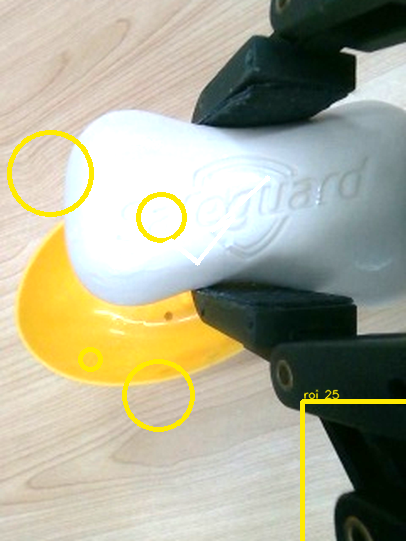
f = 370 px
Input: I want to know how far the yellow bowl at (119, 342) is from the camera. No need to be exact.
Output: ~0.16 metres.
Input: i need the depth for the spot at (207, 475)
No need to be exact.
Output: ~0.20 metres.
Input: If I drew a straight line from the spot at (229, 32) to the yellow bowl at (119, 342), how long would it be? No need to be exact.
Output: ~0.16 metres.
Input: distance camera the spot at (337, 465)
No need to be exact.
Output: ~0.18 metres.
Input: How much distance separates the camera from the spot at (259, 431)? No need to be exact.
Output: ~0.19 metres.
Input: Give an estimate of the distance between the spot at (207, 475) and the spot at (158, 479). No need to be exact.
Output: ~0.03 metres.
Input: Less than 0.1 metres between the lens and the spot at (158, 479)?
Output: No.
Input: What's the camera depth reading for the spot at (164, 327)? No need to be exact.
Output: ~0.17 metres.
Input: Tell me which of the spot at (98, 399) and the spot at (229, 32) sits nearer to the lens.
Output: The spot at (229, 32).
